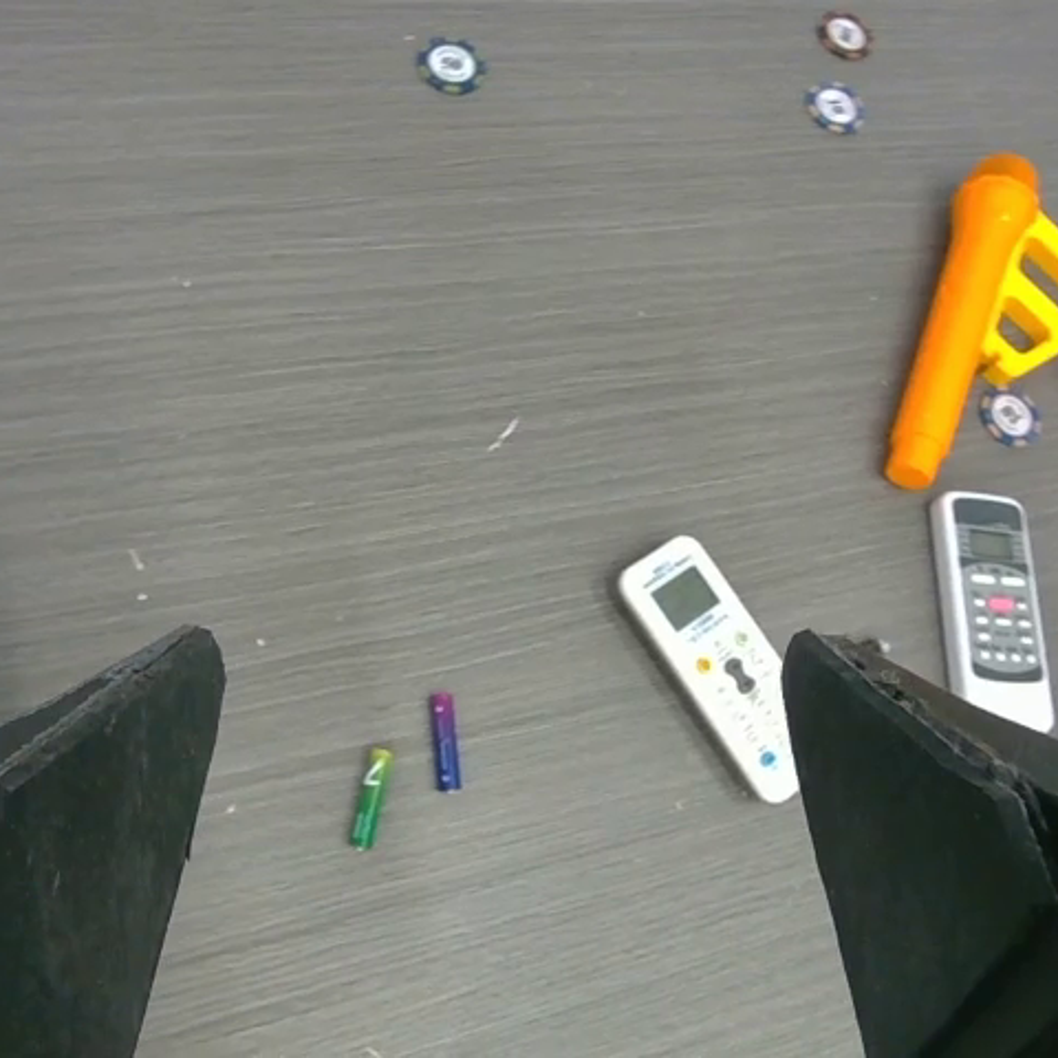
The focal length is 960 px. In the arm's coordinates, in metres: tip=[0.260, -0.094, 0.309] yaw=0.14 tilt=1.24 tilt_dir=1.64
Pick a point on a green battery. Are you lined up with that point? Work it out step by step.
Green battery: at (369, 796)
Where the gripper would land if lowered vertically: (371, 802)
Error right in the image ≈ -0.002 m
Error up in the image ≈ 0.003 m
Image right, in the arm's axes = (cos(yaw), sin(yaw)) = (cos(0.14), sin(0.14)) = (0.990, 0.140)
Image up, in the arm's axes = (-sin(yaw), cos(yaw)) = (-0.140, 0.990)
Move = error right × image right + error up × image up = -0.002 × (0.990, 0.140) + 0.003 × (-0.140, 0.990) = (-0.002, 0.003) m
Target = tip + move = (0.260, -0.094) + (-0.002, 0.003) = (0.258, -0.091) m
Distance to move = √((-0.002)² + 0.003²) = 0.004 m
Lined up (within 0.02 m)? 0.004 < 0.02, so yes
